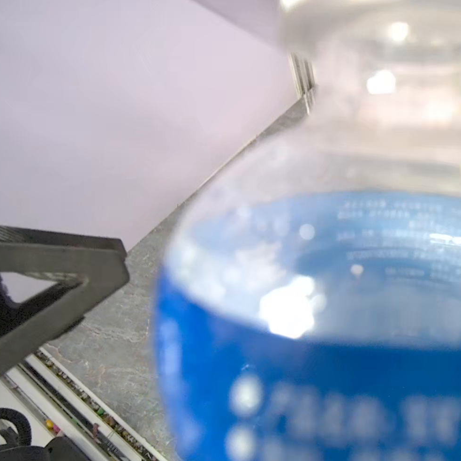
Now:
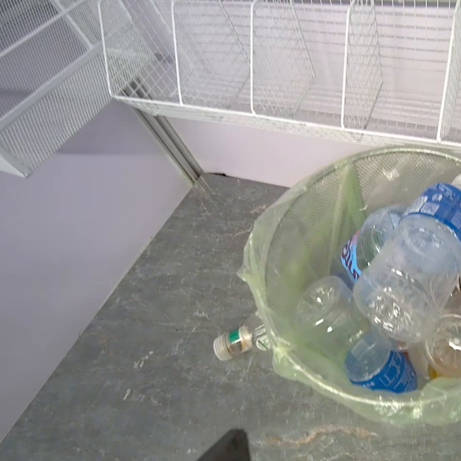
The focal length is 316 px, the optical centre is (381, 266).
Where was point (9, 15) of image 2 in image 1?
out of view
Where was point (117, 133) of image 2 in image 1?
[258, 14]
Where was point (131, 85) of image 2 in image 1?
out of view
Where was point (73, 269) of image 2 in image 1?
[193, 134]
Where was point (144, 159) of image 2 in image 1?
[272, 51]
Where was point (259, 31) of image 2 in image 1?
out of view
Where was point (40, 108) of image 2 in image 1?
out of view
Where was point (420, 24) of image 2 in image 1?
out of view
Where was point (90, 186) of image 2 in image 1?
[225, 57]
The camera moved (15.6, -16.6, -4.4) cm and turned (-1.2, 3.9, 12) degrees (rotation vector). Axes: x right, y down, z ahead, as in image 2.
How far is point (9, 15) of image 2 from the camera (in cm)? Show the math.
Match in image 1: out of view, so can't triangulate
Depth ~ 45.3 cm
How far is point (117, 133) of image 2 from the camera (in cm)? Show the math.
Match in image 1: (258, 14)
Lens distortion: small, but non-square pixels can throw off triangulation
Depth ~ 64.3 cm
